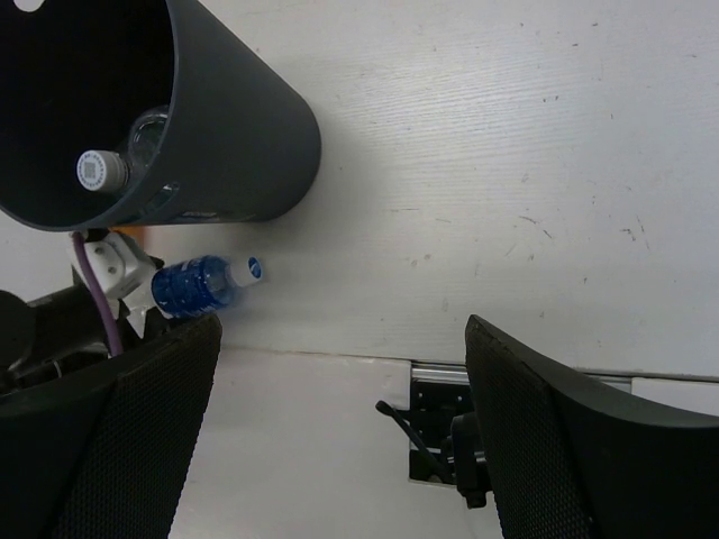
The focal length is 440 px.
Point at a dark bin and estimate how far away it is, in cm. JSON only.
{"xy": [85, 64], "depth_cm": 34.9}
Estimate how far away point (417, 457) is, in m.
0.467
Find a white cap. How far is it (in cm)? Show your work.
Position in the image: (103, 173)
Edge pixels: (76, 171), (128, 171)
Size in the image = 128 - 76 = 52 px
Real size ≈ 3.6 cm
Depth = focal length × real size / size in the image = 440 × 3.6 / 52 = 30.5 cm
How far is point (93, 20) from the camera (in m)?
0.320
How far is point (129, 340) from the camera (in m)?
0.408
